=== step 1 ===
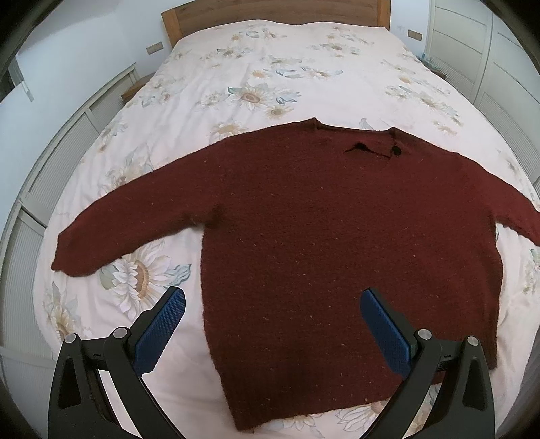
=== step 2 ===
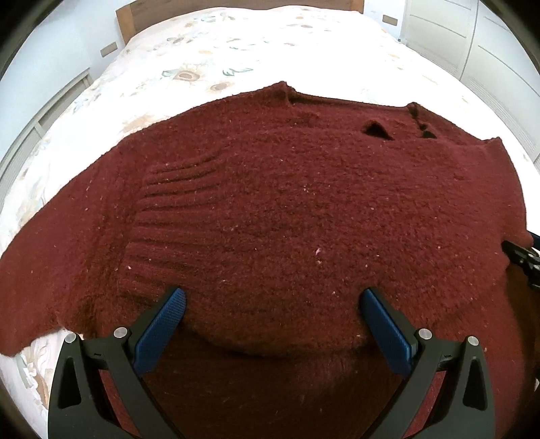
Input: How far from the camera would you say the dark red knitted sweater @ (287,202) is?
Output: roughly 4.4 inches
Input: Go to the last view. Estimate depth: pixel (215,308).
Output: roughly 4.0 inches
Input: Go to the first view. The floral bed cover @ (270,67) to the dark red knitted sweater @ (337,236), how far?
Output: roughly 25.5 inches
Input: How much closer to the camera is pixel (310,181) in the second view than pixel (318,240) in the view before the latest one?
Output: 5.2 inches
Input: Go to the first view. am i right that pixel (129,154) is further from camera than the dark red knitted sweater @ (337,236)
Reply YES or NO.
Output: YES
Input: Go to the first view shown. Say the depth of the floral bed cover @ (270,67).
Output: roughly 22.1 inches
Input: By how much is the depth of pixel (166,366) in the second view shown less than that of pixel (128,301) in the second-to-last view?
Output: 5.4 inches
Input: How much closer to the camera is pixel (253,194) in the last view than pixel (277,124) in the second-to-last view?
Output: 10.1 inches
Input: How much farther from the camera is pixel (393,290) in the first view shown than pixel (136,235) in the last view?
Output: 3.4 inches
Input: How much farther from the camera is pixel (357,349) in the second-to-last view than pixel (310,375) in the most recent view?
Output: 3.6 inches
